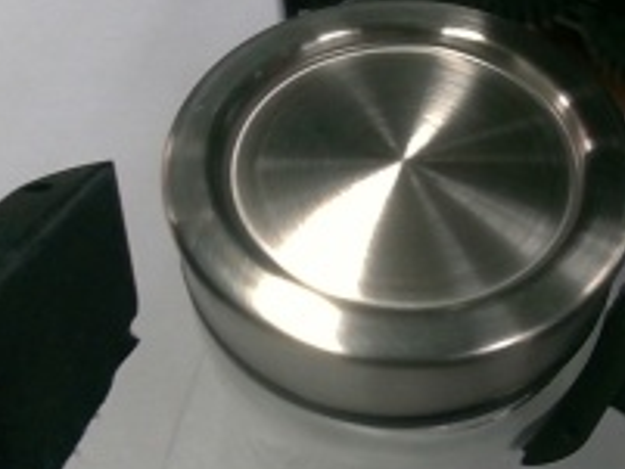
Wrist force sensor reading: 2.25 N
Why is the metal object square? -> It isn't square; it's round.
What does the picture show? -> A round, shiny metal object with a raised rim sits on a pale surface, with dark gripper fingers at the edges of the view.
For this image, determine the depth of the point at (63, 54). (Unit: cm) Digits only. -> 32.0
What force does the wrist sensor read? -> 2.25 N
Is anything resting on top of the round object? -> No, its top is bare.
